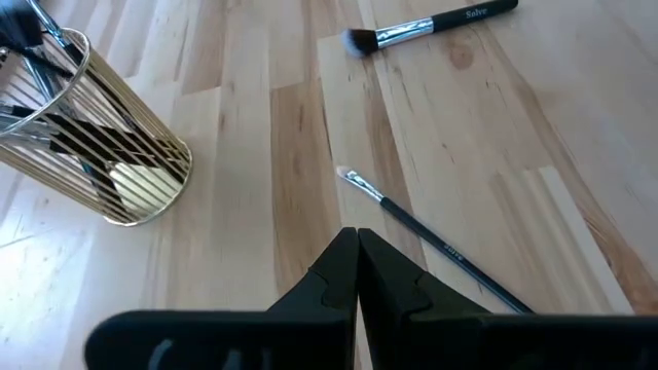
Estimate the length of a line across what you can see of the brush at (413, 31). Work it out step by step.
Actual size ≈ 12.4 cm
Opposite edges: (344, 45), (496, 15)
Size in pixels = √((496 − 344)² + (45 − 15)²) = 155 px
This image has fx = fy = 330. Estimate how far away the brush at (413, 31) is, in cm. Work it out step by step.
Distance from the camera = focal length × actual size ÷ size in pixels = 330 × 12.4 ÷ 155 = 26.4 cm
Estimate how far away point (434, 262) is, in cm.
18.1
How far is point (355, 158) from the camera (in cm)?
22.4
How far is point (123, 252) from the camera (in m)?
0.223
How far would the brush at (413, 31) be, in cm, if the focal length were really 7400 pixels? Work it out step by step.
Distance from the camera = focal length × actual size ÷ size in pixels = 7400 × 12.4 ÷ 155 = 592.0 cm
